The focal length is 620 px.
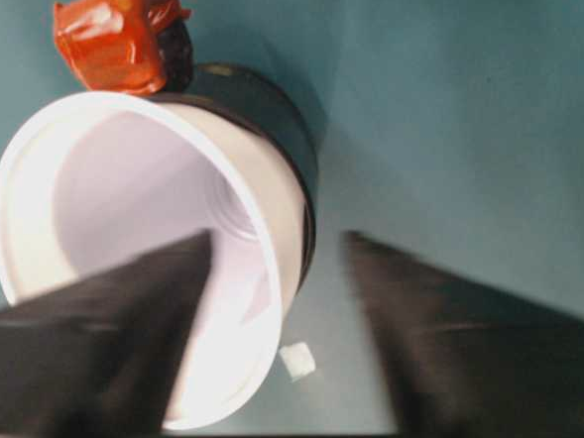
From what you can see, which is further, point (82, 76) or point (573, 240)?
point (573, 240)

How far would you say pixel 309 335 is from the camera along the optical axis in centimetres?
24.9

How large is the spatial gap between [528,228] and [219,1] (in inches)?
5.33

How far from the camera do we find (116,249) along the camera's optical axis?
17.8 cm

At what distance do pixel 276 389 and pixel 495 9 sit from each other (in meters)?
0.17

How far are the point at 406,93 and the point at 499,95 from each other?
32mm

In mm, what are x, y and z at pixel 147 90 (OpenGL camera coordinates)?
(-34, 31, -150)

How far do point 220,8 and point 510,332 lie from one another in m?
0.17

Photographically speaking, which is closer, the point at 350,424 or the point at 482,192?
the point at 482,192

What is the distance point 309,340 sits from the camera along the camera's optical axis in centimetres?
25.0

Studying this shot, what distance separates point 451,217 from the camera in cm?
22.7

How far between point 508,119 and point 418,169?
0.114 feet

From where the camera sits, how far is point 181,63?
0.17 m

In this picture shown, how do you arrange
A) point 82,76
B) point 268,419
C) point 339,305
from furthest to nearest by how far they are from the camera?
point 268,419
point 339,305
point 82,76

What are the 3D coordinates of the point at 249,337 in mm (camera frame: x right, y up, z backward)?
(-12, -32, -169)

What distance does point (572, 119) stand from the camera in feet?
0.69

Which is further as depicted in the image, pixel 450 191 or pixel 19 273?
pixel 450 191

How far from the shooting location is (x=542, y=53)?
0.668ft

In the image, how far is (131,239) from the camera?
183 millimetres

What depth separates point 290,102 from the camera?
8.32 inches

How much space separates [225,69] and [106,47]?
0.06m

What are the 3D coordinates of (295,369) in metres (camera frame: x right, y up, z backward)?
(0.002, -0.062, -0.256)

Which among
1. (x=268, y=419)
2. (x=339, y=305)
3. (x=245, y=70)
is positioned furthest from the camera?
(x=268, y=419)
